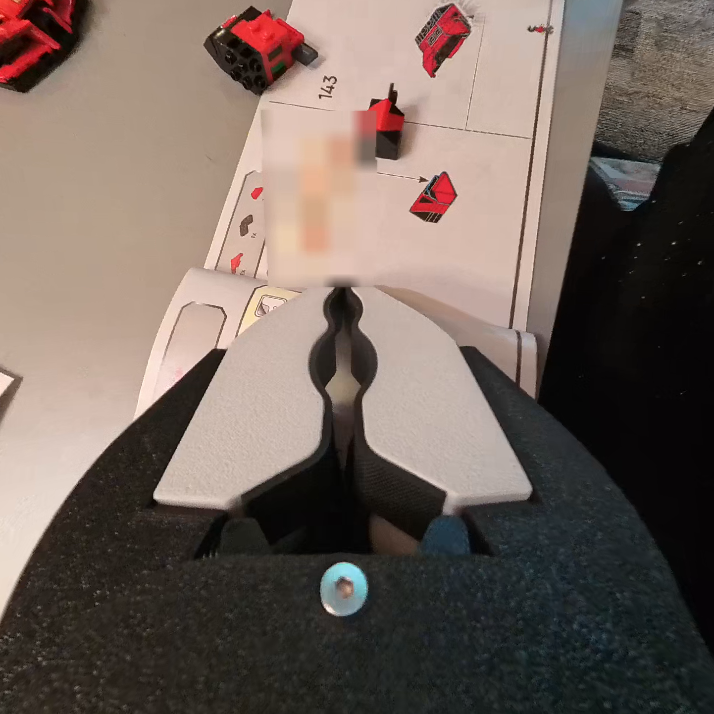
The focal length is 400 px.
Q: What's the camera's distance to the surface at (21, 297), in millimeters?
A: Close to 154 millimeters.
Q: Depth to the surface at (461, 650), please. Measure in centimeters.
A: Depth: 4.9 centimeters.
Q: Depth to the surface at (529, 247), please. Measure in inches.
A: Somewhere near 5.9 inches.
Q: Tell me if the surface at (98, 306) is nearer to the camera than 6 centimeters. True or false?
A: False
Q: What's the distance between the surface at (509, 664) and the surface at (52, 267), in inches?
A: Best guess: 7.5 inches.
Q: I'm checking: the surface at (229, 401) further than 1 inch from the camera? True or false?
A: True
